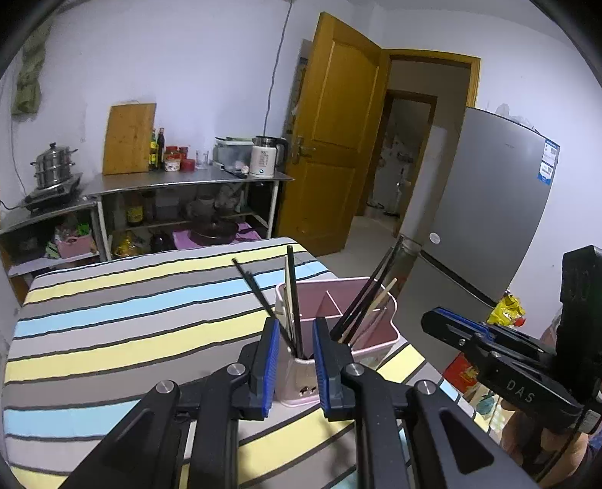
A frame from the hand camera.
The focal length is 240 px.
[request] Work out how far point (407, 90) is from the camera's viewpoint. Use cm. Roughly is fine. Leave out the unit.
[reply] 236
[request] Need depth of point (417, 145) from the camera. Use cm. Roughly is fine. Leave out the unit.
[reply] 314
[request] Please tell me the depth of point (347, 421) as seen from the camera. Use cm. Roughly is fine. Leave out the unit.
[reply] 24
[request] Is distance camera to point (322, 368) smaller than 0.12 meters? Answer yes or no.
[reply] Yes
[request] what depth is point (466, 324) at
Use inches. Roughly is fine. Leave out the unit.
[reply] 5
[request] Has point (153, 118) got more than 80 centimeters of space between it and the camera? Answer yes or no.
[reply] Yes
